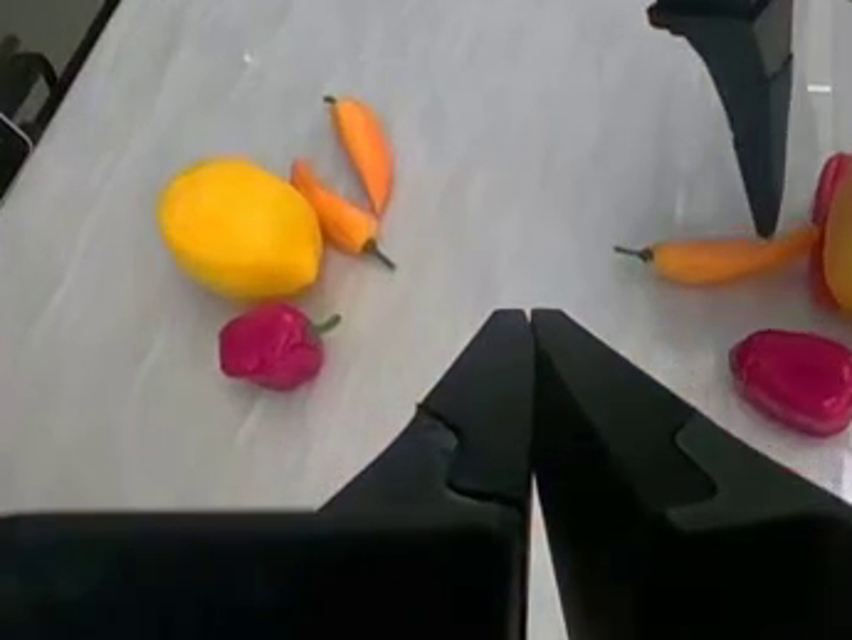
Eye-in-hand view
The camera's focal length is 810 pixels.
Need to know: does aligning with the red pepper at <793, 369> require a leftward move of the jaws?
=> nope
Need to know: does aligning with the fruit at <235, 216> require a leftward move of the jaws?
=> yep
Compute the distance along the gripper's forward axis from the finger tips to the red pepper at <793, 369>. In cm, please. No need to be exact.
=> 11cm
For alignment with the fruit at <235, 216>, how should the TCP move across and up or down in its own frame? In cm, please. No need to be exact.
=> 9cm to the left and 5cm down
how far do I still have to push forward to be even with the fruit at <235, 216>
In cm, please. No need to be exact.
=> 16cm
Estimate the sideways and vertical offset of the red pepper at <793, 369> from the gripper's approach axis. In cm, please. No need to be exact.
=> 9cm to the right and 7cm down
